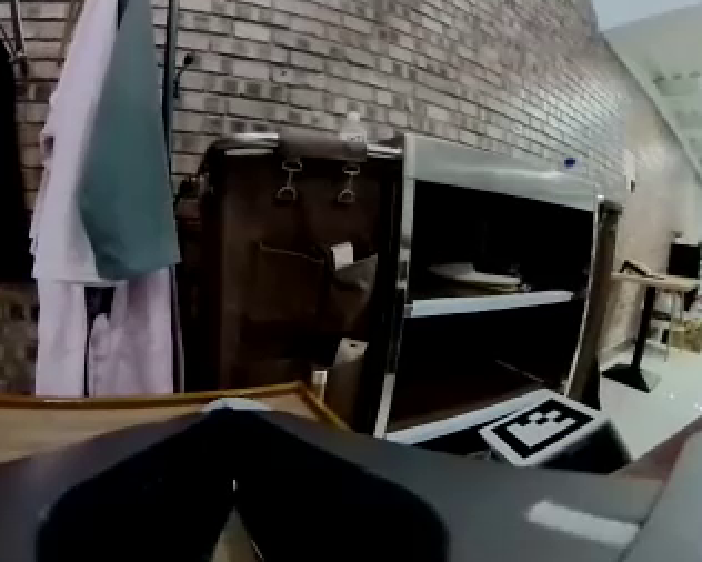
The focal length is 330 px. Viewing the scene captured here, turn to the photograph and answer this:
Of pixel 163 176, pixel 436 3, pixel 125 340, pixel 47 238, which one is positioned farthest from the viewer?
pixel 436 3

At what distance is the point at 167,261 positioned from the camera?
0.411 metres

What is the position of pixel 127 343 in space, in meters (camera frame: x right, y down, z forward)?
(-0.357, 0.112, 0.464)

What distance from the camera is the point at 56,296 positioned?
1.350 feet

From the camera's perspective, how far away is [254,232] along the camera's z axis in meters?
0.519

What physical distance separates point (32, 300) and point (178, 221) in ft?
1.510

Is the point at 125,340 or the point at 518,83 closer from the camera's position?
the point at 125,340

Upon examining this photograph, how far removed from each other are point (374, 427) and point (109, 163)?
0.649 m

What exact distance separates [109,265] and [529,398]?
1.147 meters

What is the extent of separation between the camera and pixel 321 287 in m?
0.552

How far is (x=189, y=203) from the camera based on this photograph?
2.577 ft

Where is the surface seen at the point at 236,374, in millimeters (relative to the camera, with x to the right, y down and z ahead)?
(-196, 171, 568)

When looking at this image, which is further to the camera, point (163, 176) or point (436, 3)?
point (436, 3)

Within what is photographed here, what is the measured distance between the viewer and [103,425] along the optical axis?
326 millimetres

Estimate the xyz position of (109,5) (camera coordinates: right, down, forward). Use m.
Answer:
(-0.310, -0.398, 0.297)

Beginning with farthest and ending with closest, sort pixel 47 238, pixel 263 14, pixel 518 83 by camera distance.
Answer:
1. pixel 518 83
2. pixel 263 14
3. pixel 47 238

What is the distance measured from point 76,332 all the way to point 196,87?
707 mm

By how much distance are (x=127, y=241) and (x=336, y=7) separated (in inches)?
42.07

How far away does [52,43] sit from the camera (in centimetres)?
49.8

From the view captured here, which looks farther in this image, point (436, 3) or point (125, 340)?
point (436, 3)

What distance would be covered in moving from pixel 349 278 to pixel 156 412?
1.146ft

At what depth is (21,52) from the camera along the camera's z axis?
42.1 cm

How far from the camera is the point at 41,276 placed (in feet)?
0.976
